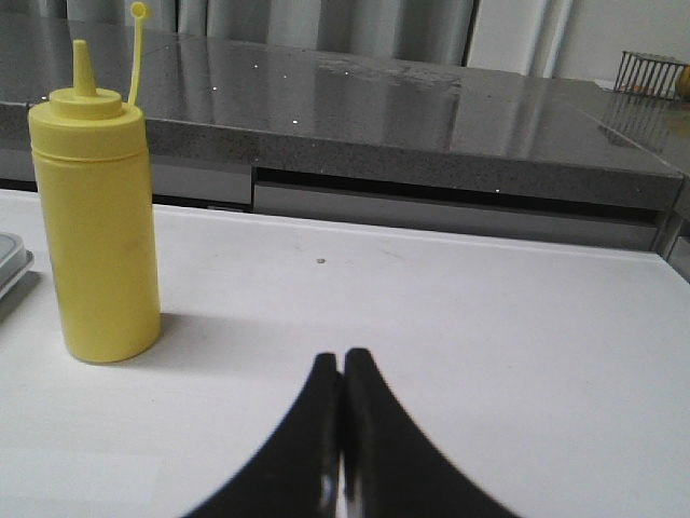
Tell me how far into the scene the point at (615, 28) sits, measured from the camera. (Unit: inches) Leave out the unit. 41.2
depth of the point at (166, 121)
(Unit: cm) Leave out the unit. 54.1
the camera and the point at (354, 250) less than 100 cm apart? yep
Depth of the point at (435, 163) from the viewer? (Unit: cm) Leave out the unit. 55.2
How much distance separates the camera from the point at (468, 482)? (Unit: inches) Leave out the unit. 2.7
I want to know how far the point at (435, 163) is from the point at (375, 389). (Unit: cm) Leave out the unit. 48.0
